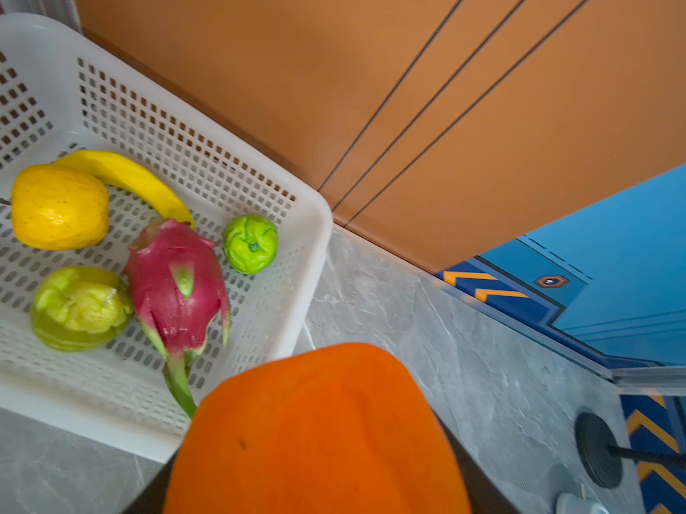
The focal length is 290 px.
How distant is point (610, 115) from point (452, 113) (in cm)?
13.5

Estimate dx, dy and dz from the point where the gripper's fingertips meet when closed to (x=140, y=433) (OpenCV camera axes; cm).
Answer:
(-13.2, 6.5, 9.6)

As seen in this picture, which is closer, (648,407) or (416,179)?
(416,179)

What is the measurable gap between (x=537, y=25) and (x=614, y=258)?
1.167 feet

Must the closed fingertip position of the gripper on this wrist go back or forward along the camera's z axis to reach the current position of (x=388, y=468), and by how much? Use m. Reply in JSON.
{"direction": "back", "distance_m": 0.035}

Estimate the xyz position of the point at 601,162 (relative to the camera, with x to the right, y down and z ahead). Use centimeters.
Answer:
(26.8, -9.3, 32.1)

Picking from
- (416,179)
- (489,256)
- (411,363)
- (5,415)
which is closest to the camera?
(5,415)

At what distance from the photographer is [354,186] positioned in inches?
16.43

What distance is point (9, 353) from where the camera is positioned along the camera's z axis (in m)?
0.23

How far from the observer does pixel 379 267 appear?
48.5cm

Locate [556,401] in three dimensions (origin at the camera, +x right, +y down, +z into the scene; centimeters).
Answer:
(40.8, 26.0, 59.3)

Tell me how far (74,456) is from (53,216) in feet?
0.65

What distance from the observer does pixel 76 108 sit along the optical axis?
29.3 cm

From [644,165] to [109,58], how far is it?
541mm

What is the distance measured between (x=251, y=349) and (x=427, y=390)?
0.957 ft

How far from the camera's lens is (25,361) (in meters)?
0.23

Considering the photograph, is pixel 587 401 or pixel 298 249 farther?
pixel 587 401

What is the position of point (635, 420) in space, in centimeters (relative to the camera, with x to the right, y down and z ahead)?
(67.4, 35.3, 73.0)

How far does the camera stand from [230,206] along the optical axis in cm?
34.8

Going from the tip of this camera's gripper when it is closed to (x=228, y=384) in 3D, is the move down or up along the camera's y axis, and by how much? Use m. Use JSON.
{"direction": "up", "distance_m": 0.021}

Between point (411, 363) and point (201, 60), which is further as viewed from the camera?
point (411, 363)

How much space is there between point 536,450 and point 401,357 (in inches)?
11.86

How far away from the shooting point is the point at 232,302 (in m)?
0.34

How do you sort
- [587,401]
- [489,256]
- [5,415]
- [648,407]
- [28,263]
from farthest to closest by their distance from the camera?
[648,407] → [587,401] → [489,256] → [28,263] → [5,415]

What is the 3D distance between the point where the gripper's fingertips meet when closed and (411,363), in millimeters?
388

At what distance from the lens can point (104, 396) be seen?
0.845 feet

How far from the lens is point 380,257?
493mm
